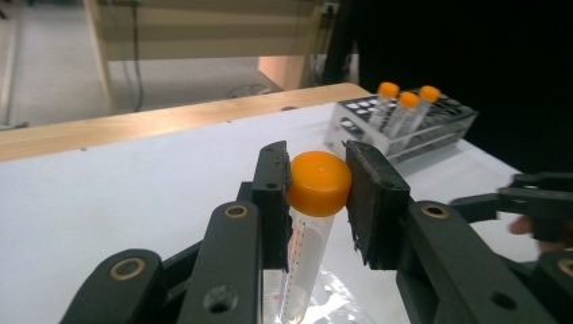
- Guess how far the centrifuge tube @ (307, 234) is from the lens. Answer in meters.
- 0.101 m
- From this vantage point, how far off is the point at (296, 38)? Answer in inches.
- 68.5 in
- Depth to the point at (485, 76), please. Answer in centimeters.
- 98.4 cm
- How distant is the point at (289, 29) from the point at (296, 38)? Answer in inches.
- 3.0 in
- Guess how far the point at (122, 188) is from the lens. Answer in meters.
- 0.326 m
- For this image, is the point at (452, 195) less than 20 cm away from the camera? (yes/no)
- No
